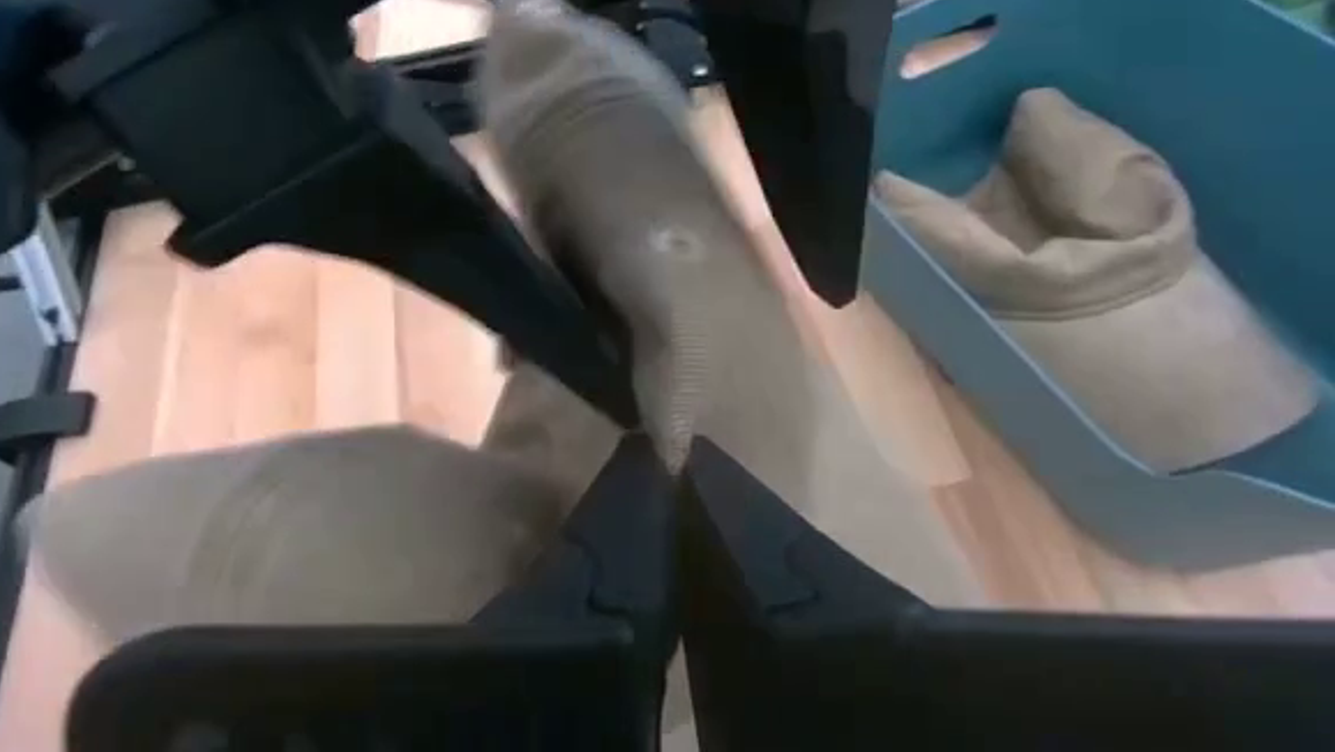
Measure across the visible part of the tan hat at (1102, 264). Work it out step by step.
Real span ≈ 18.4 cm
Edge pixels: (1001, 160), (1268, 434)
Apparent span = √((1268 - 1001)² + (434 - 160)²) = 383 px
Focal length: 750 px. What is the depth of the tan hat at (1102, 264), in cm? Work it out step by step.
Distance from the camera = focal length × real span / apparent span = 750 × 18.4 / 383 = 36.0 cm
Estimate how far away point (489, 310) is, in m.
0.110
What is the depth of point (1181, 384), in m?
0.320
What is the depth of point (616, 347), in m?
0.125
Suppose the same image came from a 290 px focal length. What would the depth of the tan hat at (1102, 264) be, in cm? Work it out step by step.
Distance from the camera = focal length × real span / apparent span = 290 × 18.4 / 383 = 13.9 cm
